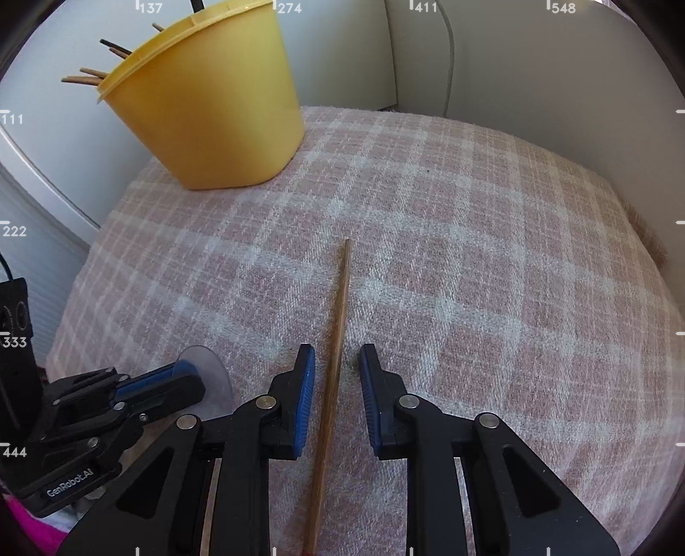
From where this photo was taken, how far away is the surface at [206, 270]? 163 millimeters.
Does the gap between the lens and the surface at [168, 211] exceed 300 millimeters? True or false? False.
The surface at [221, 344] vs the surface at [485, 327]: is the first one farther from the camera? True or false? True.
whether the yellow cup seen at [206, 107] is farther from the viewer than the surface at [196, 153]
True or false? False.
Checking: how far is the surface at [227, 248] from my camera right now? 167 millimeters.
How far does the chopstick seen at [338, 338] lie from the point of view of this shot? 126 millimeters.
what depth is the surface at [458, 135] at 177 millimeters.
